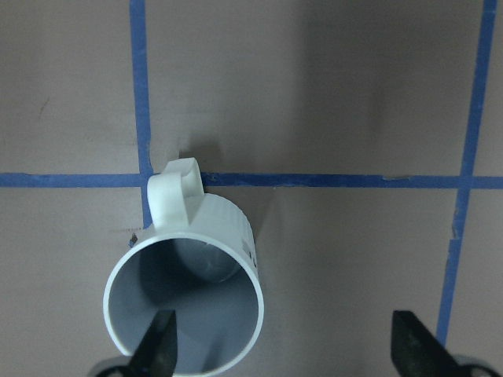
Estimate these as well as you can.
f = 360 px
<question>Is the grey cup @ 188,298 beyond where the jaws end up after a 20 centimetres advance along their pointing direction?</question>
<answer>no</answer>
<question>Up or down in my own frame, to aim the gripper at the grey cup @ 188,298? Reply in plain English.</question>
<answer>For pointing at the grey cup @ 188,298, the required vertical shift in the gripper frame is down.</answer>
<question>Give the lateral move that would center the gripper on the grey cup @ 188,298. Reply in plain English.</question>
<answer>With respect to the gripper tips, the lateral displacement of the grey cup @ 188,298 is 0.060 metres to the left.</answer>
